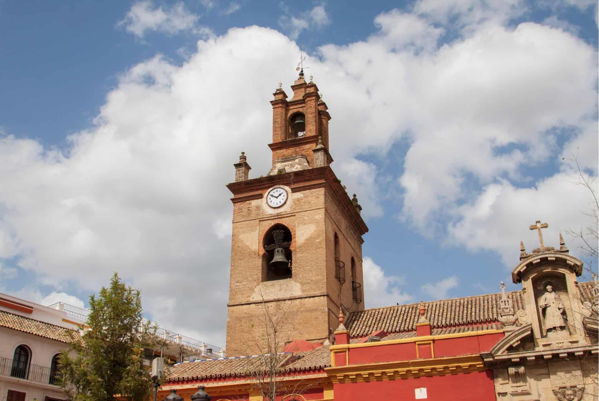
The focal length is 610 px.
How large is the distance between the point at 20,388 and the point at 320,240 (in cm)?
1346

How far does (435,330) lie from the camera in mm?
21484

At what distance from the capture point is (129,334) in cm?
1838

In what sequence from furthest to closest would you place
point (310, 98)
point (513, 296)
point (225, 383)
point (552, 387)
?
point (310, 98)
point (513, 296)
point (225, 383)
point (552, 387)

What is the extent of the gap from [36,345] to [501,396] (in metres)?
19.2

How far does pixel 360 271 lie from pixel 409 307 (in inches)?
244

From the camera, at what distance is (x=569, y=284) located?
16.3 metres

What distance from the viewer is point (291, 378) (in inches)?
719

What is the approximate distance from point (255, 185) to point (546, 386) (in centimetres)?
1497

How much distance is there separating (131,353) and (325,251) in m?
9.21

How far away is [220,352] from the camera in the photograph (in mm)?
44938

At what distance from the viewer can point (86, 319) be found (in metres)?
18.7

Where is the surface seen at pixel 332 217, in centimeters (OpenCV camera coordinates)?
(143, 73, 2658)

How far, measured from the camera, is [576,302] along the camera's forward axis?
16156 mm

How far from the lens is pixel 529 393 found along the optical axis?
15727 millimetres

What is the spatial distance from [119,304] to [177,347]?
20.0m

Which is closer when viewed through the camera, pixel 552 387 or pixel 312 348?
pixel 552 387

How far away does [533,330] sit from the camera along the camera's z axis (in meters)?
16.2

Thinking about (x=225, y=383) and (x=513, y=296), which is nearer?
(x=225, y=383)

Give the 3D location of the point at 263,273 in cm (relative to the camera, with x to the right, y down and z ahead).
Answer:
(-150, 301, 2530)

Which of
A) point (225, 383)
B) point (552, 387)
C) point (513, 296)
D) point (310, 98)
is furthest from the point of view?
point (310, 98)

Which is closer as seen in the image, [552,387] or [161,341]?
[552,387]

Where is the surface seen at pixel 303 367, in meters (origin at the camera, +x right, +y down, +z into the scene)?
(0.13, 4.99, 18.34)
